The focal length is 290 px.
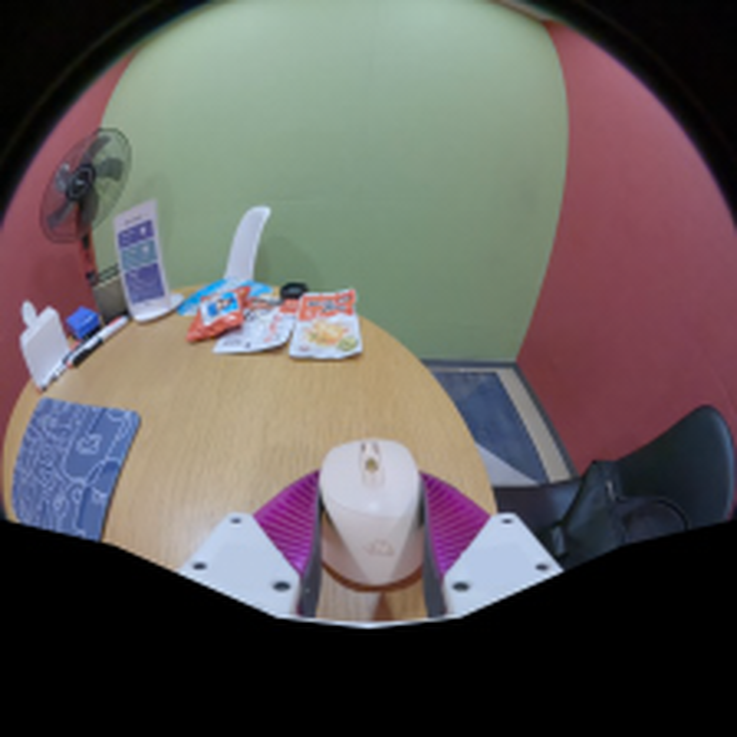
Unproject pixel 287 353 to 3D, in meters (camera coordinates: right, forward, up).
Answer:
(-0.095, 0.330, 0.016)

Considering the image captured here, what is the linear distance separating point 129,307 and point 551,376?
155.7 centimetres

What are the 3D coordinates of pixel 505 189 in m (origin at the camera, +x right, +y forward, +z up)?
(0.574, 0.939, 0.753)

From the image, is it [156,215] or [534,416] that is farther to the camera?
[534,416]

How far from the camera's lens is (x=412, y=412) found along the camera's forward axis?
270 millimetres

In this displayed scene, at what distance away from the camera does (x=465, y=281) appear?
4.016 ft

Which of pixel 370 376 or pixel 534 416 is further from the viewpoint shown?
pixel 534 416

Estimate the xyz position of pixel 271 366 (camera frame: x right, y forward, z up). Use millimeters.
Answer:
(-109, 309, 1)

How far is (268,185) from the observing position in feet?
2.984

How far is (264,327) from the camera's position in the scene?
358mm

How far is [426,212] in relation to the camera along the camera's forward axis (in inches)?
40.29

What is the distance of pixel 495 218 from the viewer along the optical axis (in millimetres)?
1031

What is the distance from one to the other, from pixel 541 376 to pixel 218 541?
1524 millimetres

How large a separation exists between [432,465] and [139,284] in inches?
19.77

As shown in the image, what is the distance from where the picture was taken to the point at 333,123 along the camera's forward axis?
76.7cm

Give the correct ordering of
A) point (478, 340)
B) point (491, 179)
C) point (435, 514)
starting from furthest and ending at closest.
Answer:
point (478, 340)
point (491, 179)
point (435, 514)

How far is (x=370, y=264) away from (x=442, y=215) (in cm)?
37.3

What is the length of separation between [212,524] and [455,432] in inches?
8.70

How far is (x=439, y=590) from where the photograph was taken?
63 mm

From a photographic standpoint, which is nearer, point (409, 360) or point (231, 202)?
point (409, 360)

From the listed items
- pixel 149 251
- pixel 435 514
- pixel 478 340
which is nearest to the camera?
pixel 435 514

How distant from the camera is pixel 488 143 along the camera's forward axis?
0.808 meters

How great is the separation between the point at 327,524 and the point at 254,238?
2.572 ft
